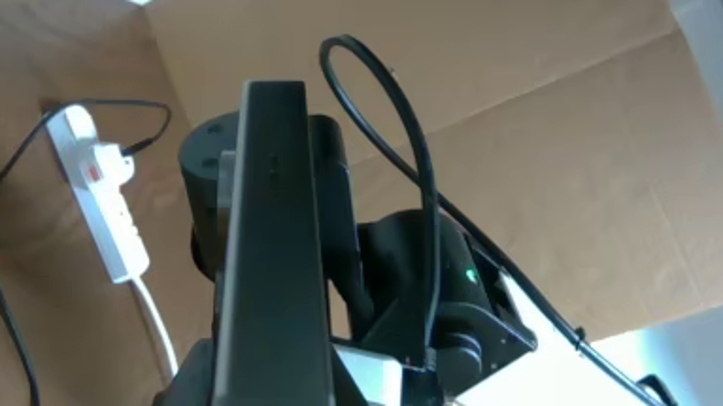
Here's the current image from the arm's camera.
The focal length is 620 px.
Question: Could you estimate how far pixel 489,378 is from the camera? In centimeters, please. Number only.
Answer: 29.9

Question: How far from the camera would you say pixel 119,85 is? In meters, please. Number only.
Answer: 0.866

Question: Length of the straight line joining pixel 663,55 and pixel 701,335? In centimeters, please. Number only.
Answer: 321.0

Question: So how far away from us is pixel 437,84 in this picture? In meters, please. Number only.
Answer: 0.999

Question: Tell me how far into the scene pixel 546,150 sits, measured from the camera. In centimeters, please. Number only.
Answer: 99.4

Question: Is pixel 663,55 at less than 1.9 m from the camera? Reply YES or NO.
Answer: YES

